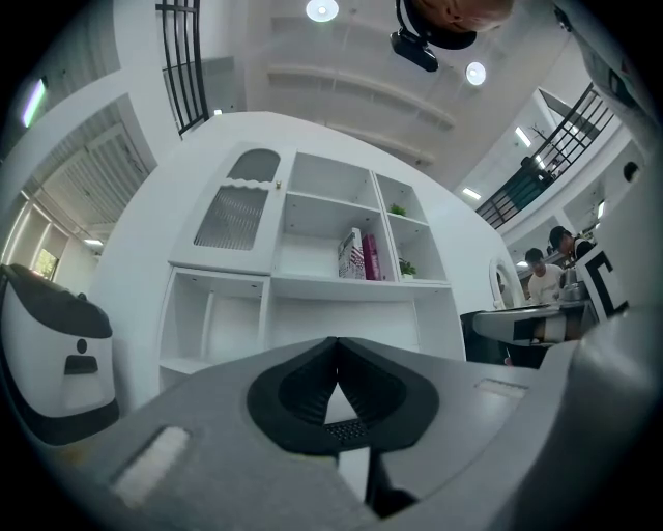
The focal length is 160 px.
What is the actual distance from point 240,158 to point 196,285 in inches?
21.36

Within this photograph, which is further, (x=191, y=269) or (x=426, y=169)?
(x=426, y=169)

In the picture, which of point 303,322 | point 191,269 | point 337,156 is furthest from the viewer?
point 337,156

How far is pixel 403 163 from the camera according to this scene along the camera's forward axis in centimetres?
154.6

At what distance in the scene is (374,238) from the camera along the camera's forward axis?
661 mm

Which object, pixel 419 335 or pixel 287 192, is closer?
pixel 287 192

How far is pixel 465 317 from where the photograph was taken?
0.716 meters

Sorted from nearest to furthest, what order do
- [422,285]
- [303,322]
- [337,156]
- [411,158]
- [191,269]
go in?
1. [191,269]
2. [422,285]
3. [303,322]
4. [337,156]
5. [411,158]

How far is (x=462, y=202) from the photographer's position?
1531 millimetres

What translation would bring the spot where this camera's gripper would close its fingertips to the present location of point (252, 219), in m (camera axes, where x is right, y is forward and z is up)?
(-0.253, 0.325, 0.186)

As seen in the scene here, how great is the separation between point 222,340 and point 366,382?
2.152ft

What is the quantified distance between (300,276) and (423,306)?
0.633 metres

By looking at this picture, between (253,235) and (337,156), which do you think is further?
(337,156)

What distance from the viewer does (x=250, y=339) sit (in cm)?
52.8

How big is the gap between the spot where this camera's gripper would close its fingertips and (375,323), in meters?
0.634

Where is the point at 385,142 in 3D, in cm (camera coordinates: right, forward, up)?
(145.0, 356.0, 331.7)

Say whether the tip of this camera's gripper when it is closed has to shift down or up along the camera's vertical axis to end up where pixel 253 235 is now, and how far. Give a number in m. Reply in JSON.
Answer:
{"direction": "up", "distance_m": 0.130}

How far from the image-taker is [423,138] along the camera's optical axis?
10.808 ft

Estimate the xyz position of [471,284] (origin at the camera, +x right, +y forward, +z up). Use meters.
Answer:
(1.026, 0.930, -0.160)

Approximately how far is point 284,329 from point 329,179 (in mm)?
786

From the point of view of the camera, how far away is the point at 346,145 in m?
1.403

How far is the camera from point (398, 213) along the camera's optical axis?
0.728 m

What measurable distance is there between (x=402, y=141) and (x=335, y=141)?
11.538ft

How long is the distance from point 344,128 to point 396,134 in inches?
55.37

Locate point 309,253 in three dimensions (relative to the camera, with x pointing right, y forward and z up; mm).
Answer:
(-112, 729, 45)

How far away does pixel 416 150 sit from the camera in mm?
3656

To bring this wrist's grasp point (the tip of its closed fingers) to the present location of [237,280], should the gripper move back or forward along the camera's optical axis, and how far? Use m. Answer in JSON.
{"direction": "forward", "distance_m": 0.259}
